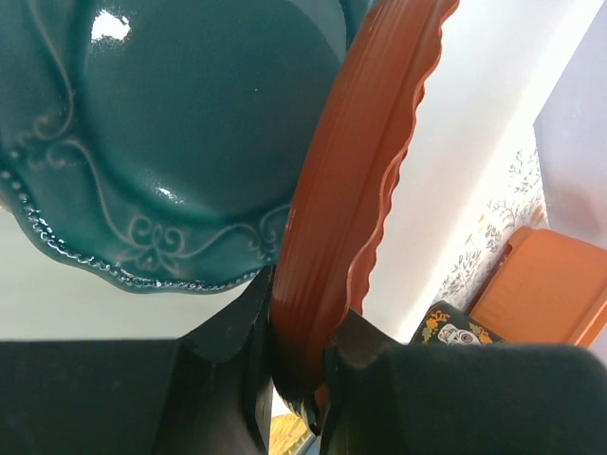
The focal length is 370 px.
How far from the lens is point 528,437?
2.9 cm

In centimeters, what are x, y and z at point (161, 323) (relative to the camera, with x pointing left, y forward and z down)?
(6.8, 18.9, 4.7)

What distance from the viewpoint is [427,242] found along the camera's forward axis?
0.23 meters

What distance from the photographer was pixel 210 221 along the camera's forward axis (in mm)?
188

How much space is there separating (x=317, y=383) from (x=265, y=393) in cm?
1.4

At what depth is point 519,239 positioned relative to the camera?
0.66 m

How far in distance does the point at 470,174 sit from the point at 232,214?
0.14m

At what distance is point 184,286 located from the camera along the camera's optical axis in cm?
18.6

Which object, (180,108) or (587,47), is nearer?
(180,108)

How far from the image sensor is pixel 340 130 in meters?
0.07

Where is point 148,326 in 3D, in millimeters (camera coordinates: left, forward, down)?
(73, 184, 48)

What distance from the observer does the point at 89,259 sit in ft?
0.49

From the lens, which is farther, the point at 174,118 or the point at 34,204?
the point at 174,118

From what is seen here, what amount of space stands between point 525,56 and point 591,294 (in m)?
0.51

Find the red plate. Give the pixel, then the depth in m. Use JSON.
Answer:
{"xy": [352, 180], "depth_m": 0.070}

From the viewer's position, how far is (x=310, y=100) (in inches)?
7.52

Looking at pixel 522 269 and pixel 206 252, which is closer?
pixel 206 252

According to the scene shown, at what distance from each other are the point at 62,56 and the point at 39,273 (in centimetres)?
8.9

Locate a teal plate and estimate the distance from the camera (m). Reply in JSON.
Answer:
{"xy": [180, 123], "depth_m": 0.158}
